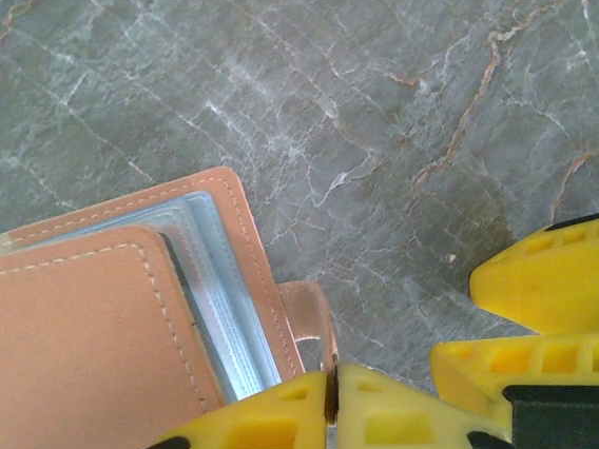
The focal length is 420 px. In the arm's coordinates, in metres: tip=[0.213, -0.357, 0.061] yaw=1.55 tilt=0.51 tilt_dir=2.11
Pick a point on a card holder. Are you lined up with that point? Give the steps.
Card holder: pixel (85, 339)
Spot straight below the gripper: (285, 325)
Offset right in the picture ≈ -0.052 m
Offset up in the picture ≈ 0.010 m (as if seen from straight overhead; perspective puts the point's pixel below the landing spot)
Picture right, in the arm's axes = (cos(yaw), sin(yaw)) = (cos(1.55), sin(1.55)) = (0.021, 1.000)
Picture up, in the arm's axes = (-sin(yaw), cos(yaw)) = (-1.000, 0.021)
Move = offset right * picture right + offset up * picture up = -0.052 * (0.021, 1.000) + 0.010 * (-1.000, 0.021) = (-0.011, -0.052) m
Target = tip + move = (0.213, -0.357) + (-0.011, -0.052) = (0.202, -0.409) m
Length of the move = sqrt((-0.011)^2 + (-0.052)^2) = 0.053 m
Lined up (within 0.02 m)? 0.053 >= 0.02, so no
